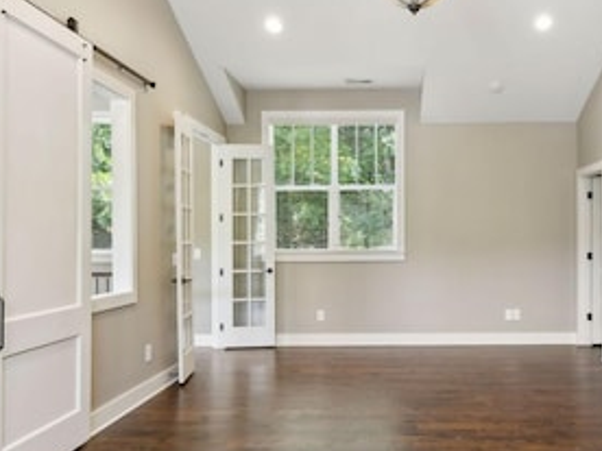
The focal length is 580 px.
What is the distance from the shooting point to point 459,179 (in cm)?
645

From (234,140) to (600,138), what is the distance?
13.2 ft

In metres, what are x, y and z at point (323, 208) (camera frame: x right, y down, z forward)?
(0.33, -0.19, 6.84)

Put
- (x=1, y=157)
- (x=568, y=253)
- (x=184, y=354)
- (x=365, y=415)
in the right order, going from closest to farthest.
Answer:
(x=1, y=157)
(x=365, y=415)
(x=184, y=354)
(x=568, y=253)

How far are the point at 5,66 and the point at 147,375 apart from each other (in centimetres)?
251

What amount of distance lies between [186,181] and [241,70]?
1.65 m

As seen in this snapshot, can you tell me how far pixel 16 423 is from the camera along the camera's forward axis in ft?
10.1

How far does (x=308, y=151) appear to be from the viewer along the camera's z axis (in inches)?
272

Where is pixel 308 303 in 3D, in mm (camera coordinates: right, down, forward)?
(151, 917, 6688)

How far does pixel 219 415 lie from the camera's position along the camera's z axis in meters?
4.10

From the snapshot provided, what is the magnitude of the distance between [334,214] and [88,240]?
3552 mm

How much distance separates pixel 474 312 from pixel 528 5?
3.30 meters

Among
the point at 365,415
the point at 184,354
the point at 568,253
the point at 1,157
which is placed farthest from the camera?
the point at 568,253

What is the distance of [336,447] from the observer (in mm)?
3295

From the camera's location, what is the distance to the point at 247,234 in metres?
6.63

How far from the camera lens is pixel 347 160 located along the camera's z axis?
267 inches

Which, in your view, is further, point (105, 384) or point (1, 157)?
point (105, 384)

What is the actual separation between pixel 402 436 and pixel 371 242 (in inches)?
137

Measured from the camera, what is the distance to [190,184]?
5384 millimetres

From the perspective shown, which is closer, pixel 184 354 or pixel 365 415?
pixel 365 415

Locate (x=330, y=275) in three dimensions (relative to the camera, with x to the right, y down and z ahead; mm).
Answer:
(400, 591, 6666)

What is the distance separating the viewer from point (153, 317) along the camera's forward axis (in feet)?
15.8

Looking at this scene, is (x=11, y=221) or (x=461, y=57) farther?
(x=461, y=57)
